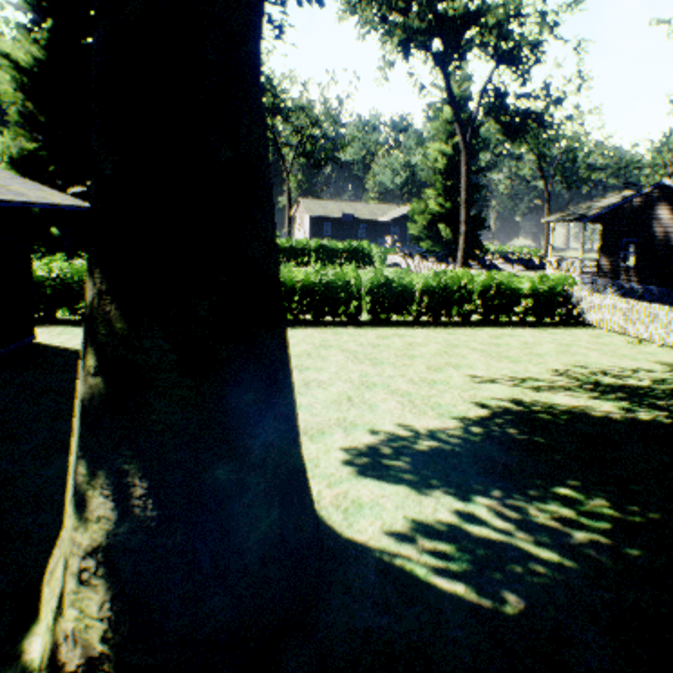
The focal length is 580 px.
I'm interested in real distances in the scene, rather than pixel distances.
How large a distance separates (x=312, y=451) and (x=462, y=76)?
147ft

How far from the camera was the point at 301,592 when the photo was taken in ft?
16.7

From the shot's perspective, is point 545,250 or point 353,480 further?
point 545,250

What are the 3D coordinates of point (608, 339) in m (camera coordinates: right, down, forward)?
(9.60, 0.08, 20.06)

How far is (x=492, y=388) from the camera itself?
1306cm

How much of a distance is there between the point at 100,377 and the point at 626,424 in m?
9.86

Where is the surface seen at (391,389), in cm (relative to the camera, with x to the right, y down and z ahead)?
(122, 114, 1253)

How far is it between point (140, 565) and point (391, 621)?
238cm

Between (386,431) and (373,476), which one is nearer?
(373,476)

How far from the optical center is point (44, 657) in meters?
4.47

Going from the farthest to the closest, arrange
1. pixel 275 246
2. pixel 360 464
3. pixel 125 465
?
pixel 360 464, pixel 275 246, pixel 125 465

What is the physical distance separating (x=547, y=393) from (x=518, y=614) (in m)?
8.12

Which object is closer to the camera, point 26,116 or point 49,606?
point 49,606

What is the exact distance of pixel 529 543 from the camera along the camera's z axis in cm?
662

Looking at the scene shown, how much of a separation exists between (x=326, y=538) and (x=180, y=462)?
112 inches

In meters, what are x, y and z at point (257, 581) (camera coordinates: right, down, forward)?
(-0.61, 1.92, 4.65)

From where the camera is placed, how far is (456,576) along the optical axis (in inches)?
234

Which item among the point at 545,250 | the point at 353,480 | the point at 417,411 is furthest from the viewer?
the point at 545,250

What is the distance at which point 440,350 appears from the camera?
16.9 meters

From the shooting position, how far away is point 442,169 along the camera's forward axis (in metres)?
46.4

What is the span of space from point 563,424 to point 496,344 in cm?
748

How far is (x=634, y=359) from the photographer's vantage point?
55.5 feet

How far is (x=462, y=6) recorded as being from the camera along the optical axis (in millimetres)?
29608
